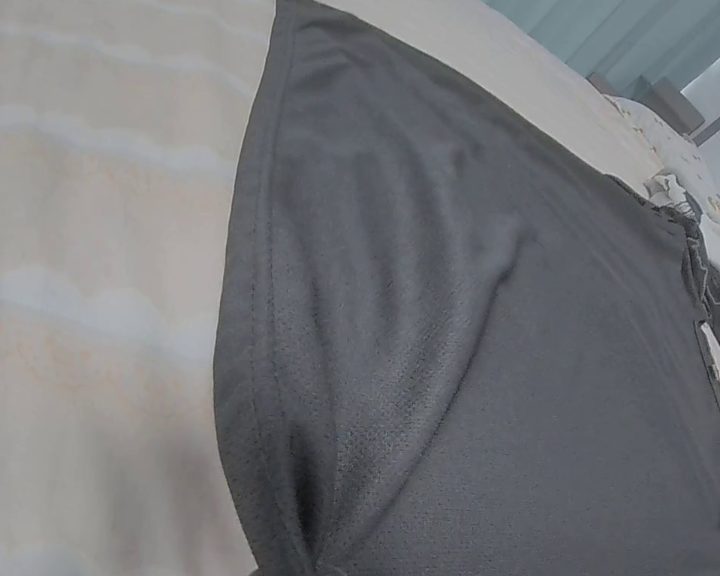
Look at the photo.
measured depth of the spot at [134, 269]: 116 mm
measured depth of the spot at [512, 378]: 157 mm
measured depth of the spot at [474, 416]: 138 mm
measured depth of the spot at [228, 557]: 85 mm
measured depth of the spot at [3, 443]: 70 mm
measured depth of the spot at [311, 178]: 162 mm
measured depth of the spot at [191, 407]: 102 mm
